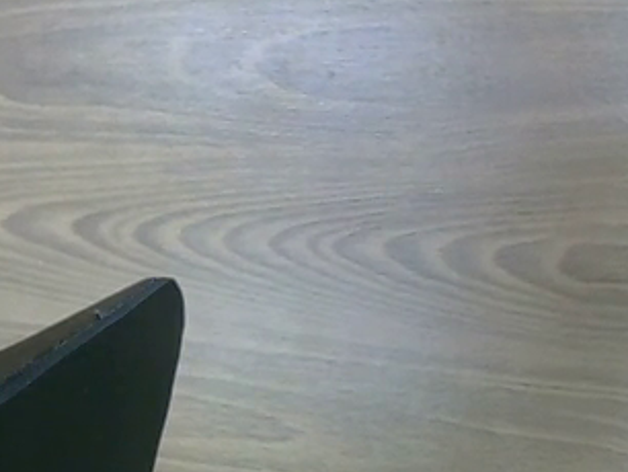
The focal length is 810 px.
1. Work out how far point (612, 405) is from the camera's viewpoint. [inches] Number only.
11.0
2. Depth estimate for point (296, 450), please. [inches] Number only.
13.1
3. Need depth of point (590, 50) from the camera. [inches] Number only.
10.5
